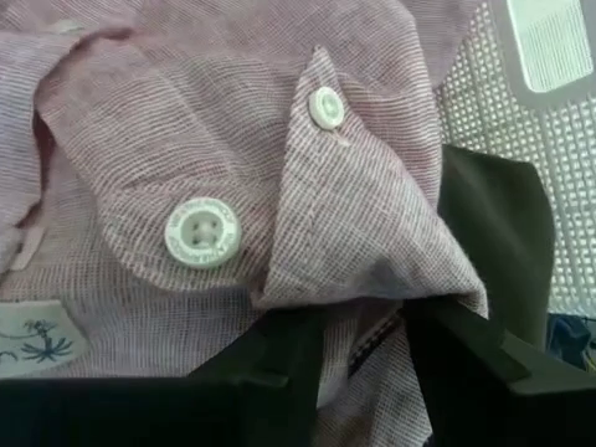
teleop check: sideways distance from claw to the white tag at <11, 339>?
Around 0.081 metres to the left.
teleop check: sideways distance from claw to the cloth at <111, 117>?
Around 0.055 metres to the left.
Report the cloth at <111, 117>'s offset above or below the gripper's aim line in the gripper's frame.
Estimate: 0.048 metres up.
